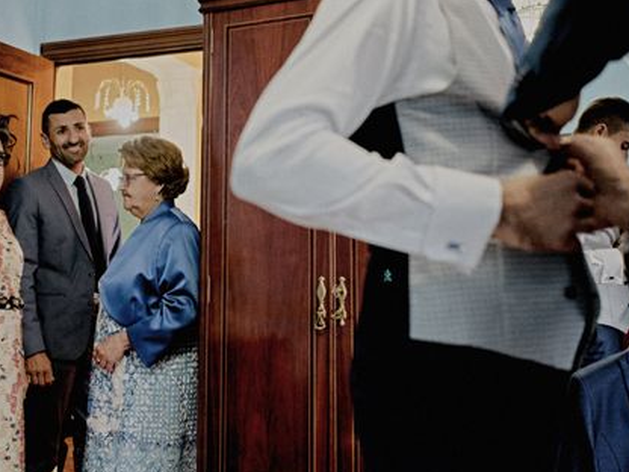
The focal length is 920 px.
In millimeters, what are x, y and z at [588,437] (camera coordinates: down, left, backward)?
(386, -526, -1822)

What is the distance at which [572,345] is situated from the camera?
998 millimetres

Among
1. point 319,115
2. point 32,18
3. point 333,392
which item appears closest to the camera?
point 319,115

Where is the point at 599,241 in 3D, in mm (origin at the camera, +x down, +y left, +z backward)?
(11, -648, -2142)

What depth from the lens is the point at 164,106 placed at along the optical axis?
7.22 m

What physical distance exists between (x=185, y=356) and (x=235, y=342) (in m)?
0.24

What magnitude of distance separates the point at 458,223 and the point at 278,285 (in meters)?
2.32

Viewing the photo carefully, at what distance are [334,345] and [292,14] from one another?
118 cm

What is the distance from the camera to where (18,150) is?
4323 mm

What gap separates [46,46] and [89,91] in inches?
94.5

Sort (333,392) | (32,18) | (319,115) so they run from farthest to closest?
(32,18)
(333,392)
(319,115)

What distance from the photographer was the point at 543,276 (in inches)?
39.2

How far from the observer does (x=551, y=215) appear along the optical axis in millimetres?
922

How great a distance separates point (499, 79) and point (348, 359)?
2175mm

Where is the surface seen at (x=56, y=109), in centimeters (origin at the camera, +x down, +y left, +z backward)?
(-59, 120, -421)

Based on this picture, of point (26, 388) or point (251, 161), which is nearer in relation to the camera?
point (251, 161)

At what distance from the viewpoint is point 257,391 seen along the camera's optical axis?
10.5 ft

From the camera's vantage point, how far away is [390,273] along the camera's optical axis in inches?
39.8

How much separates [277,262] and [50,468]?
1456mm

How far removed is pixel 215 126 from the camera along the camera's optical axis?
3326 millimetres

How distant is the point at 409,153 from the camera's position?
98 centimetres

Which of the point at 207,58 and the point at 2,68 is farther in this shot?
the point at 2,68

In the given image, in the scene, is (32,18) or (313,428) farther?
(32,18)
